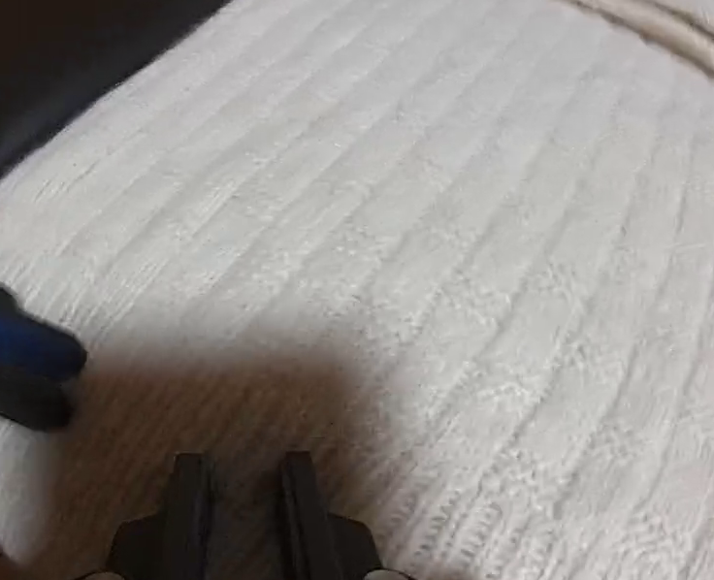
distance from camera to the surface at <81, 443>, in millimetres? 126
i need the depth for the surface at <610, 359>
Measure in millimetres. 142
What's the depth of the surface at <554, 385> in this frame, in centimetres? 13.7
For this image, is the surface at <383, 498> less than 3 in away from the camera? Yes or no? No.
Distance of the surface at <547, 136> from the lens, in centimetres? 19.4
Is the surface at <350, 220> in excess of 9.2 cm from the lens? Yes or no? Yes.
